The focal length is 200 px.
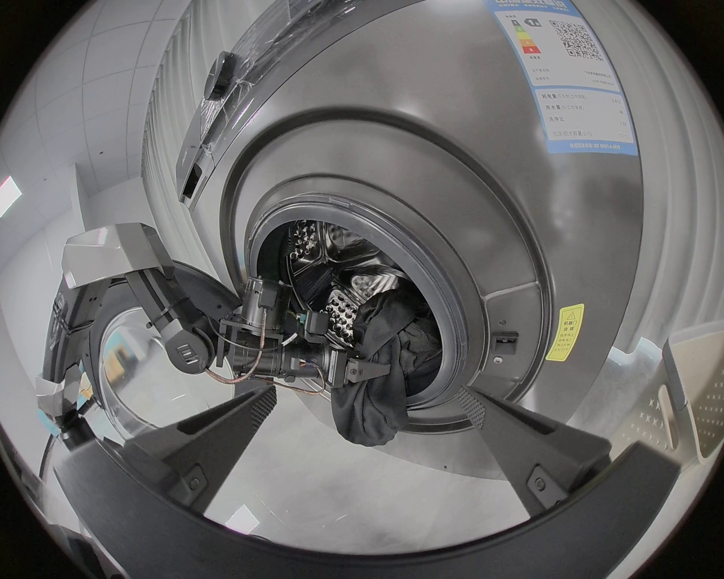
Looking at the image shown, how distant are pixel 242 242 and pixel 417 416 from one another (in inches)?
14.75

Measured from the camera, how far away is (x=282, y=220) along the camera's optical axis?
0.614ft

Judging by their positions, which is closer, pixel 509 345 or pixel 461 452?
pixel 509 345

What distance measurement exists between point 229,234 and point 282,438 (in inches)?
27.32

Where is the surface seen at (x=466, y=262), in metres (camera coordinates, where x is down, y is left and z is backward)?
(-0.019, -0.073, -0.128)

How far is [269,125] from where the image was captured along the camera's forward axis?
129 millimetres

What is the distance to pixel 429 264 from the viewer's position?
13.8cm

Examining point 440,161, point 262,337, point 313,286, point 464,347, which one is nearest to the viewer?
point 440,161

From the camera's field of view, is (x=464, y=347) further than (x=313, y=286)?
No

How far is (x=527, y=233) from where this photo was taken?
0.303 feet

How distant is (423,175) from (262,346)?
218 millimetres

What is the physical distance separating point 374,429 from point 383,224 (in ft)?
0.951

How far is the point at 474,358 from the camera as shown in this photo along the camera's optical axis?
0.161 meters

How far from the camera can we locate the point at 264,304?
0.633ft

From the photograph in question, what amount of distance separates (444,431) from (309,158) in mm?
376

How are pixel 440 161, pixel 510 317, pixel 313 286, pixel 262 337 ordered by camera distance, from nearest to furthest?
pixel 440 161, pixel 510 317, pixel 262 337, pixel 313 286

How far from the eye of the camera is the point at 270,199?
0.622 ft

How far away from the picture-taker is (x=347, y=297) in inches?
24.12

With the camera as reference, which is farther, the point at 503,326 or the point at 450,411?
the point at 450,411

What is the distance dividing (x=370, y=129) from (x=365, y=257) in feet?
1.360

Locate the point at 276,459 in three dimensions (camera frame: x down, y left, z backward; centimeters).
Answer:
(56.9, 28.7, -49.0)

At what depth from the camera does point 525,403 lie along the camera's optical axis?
146mm

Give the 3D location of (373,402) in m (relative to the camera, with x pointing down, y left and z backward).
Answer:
(0.167, -0.016, -0.264)
